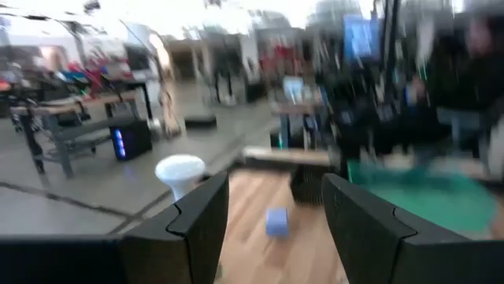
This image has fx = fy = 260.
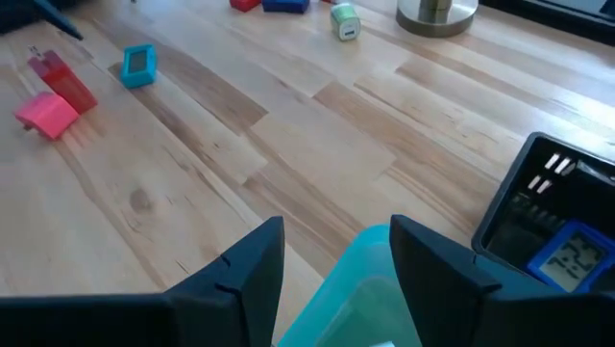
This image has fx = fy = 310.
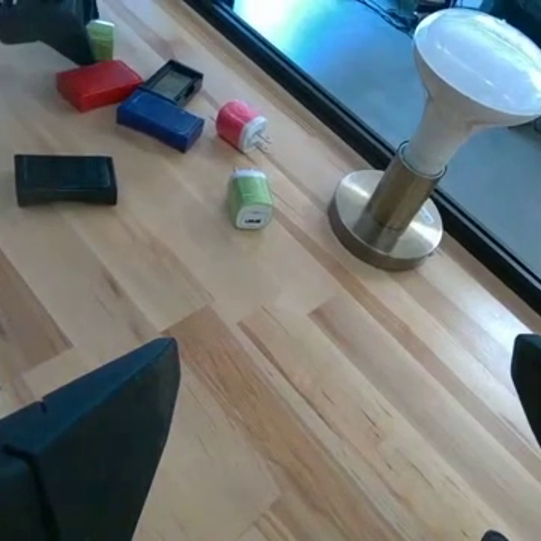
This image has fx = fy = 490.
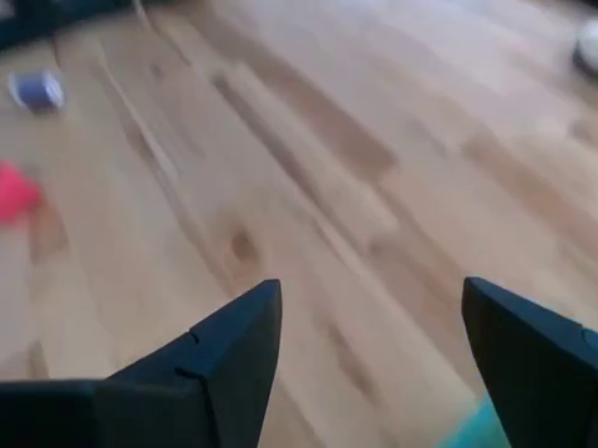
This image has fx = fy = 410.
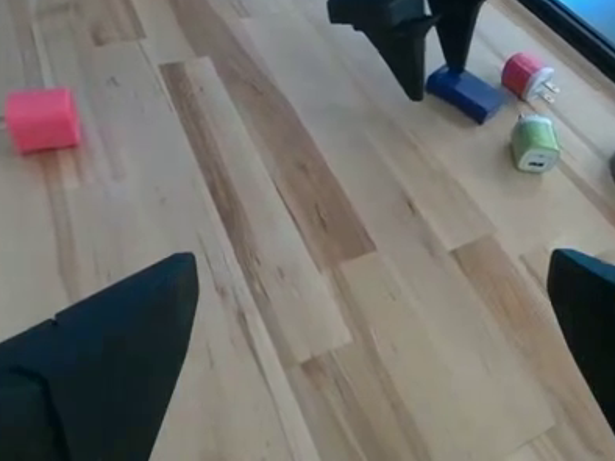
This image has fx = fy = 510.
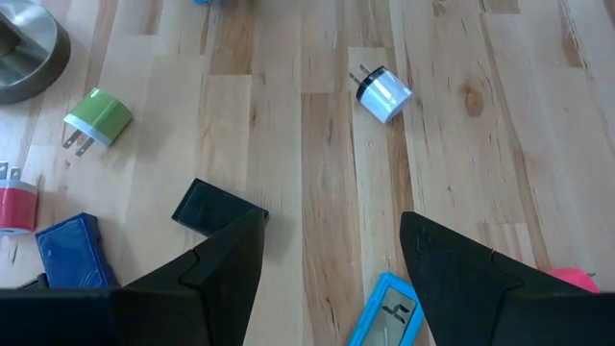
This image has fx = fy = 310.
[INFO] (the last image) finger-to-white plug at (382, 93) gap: 16.3 centimeters.
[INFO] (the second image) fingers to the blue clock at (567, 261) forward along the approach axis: 8.1 centimeters.
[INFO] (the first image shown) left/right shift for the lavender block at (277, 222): 3.8 centimeters to the right.
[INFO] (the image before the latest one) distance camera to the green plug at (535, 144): 38.6 centimeters.
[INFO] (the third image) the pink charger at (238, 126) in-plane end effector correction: 7.3 centimeters to the left, 2.4 centimeters up.
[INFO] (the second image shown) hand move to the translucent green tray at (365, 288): 2.6 centimeters to the right, 10.2 centimeters down, 8.6 centimeters forward.
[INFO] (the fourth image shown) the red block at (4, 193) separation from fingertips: 38.0 centimeters.
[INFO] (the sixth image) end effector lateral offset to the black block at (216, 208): 7.7 centimeters to the left.
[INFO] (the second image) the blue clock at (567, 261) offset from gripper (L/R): 16.2 centimeters to the right.
